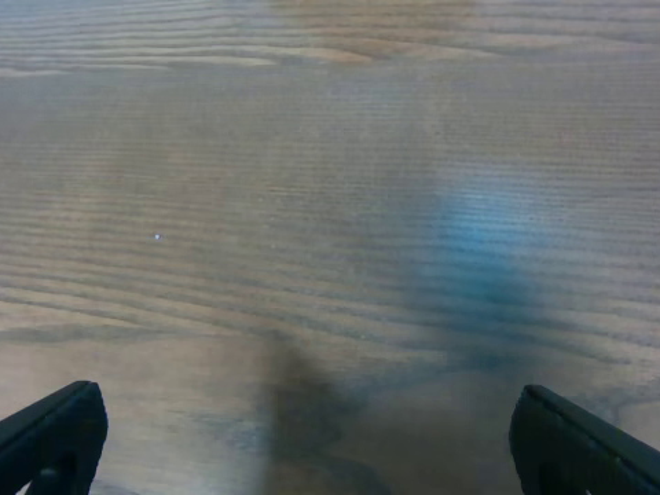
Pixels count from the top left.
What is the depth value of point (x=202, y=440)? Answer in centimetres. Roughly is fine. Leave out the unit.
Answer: 18
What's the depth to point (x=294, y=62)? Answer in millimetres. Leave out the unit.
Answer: 284
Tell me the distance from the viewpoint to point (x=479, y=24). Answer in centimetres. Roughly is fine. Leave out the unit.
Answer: 28
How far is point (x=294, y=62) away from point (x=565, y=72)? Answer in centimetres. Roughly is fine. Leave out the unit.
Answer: 16
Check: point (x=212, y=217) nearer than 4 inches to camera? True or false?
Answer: false
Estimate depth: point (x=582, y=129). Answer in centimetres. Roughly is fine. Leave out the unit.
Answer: 23
